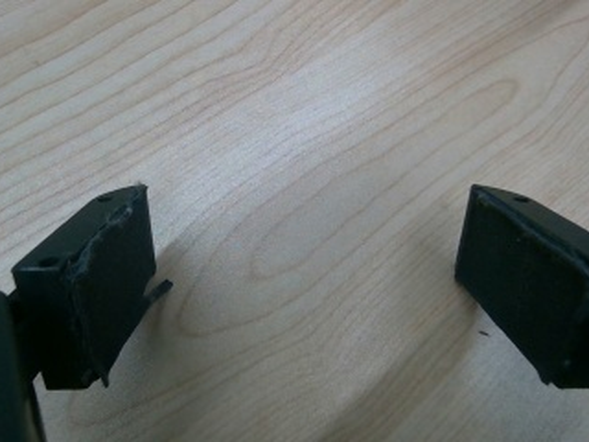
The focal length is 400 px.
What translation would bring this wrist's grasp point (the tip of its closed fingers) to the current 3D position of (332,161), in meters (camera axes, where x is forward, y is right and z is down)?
(0.003, 0.006, -0.019)

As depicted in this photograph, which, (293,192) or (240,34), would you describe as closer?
(293,192)

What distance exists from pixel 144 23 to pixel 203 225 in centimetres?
8.1

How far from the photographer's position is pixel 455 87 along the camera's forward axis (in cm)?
12.9

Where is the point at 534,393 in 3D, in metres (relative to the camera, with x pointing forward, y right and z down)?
(0.092, 0.054, 0.039)

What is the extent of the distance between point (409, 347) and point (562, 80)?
10.3 cm

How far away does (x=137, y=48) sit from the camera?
131 millimetres

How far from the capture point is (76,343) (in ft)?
0.203

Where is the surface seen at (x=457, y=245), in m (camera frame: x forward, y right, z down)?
(0.106, 0.042, 0.006)

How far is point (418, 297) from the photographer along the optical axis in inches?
3.92

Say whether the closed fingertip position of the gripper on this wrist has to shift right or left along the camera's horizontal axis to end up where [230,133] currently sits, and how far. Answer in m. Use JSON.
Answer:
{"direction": "left", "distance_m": 0.024}

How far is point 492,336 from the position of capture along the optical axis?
0.096 meters

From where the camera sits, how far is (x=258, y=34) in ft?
0.444

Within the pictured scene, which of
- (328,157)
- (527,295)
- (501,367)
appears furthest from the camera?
(328,157)

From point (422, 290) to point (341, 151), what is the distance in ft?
0.146

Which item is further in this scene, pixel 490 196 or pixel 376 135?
pixel 376 135

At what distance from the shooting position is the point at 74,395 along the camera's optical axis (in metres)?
0.086

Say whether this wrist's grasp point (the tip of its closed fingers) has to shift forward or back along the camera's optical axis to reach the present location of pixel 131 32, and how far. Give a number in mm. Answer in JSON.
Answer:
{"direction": "forward", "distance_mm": 22}

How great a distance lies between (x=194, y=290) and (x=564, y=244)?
77 millimetres

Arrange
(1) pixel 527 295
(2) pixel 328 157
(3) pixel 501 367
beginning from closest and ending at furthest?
(1) pixel 527 295 → (3) pixel 501 367 → (2) pixel 328 157

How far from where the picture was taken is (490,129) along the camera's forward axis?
0.122 meters

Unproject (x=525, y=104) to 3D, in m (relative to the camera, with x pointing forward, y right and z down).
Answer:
(0.127, 0.072, -0.036)

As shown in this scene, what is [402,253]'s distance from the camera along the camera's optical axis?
4.11 inches

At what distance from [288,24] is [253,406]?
12.0 centimetres

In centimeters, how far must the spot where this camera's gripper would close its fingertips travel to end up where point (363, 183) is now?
1.9

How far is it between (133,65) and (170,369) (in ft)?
0.313
